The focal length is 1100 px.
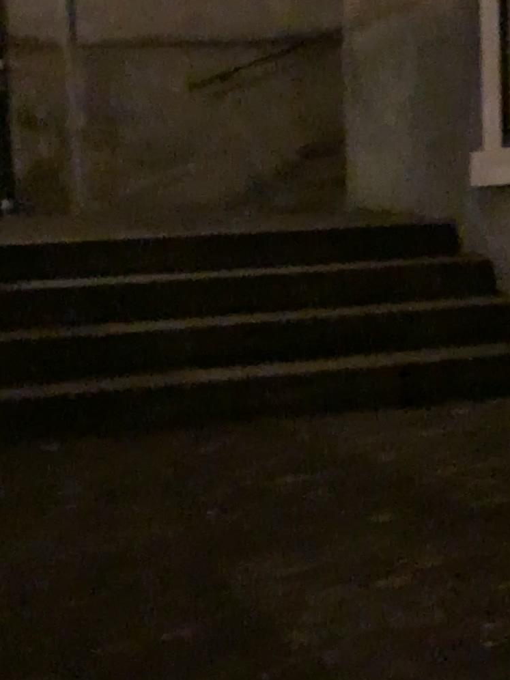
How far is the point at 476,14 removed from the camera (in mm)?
4598

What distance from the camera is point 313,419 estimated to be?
141 inches

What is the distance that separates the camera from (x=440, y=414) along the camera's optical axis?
3.59 meters

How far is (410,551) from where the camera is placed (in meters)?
2.21

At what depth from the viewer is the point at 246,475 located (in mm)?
2914

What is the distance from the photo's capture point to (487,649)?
5.61 ft

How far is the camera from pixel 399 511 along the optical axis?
8.22ft

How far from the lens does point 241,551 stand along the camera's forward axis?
227 centimetres

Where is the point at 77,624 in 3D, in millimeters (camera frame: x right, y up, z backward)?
(-306, -489, -1912)

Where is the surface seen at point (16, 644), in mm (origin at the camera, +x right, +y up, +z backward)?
(-394, -501, -1830)

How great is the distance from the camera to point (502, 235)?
4.59m
